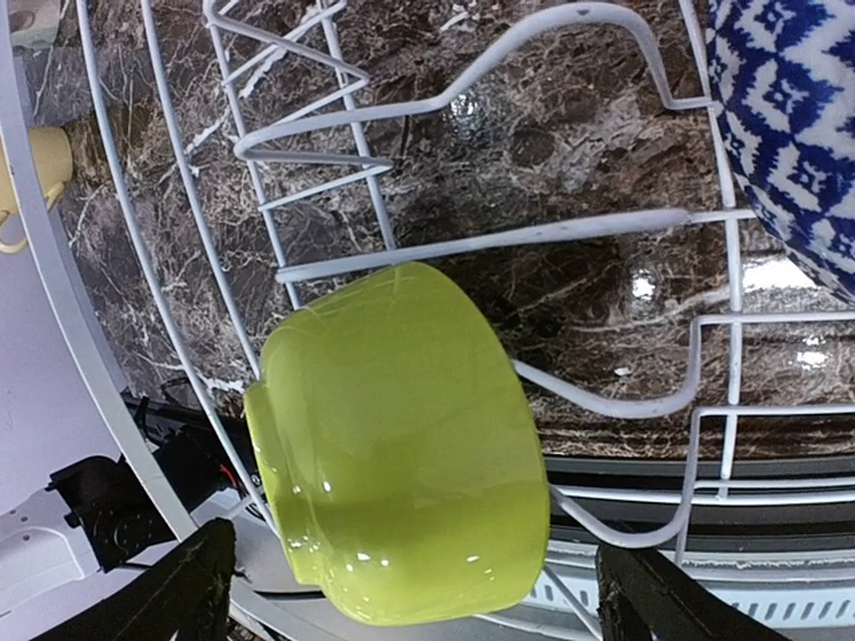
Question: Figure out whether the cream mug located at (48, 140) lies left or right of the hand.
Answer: left

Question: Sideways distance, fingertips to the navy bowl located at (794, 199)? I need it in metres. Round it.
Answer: 0.07 to the right

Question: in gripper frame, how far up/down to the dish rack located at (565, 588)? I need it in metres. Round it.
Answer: 0.14 down

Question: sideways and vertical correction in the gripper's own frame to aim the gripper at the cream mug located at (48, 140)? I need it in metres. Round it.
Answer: 0.33 to the left / 0.11 up

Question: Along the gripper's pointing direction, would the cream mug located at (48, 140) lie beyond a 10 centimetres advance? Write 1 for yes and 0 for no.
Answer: 1

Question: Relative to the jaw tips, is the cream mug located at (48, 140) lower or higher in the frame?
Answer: higher

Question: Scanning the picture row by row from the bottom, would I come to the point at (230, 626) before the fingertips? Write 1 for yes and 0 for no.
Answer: 1

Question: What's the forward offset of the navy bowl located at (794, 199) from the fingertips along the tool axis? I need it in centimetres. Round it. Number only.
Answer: 1

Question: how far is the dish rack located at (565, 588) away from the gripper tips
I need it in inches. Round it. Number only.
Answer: 7

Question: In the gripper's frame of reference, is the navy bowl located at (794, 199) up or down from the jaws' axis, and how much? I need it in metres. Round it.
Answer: 0.08 up

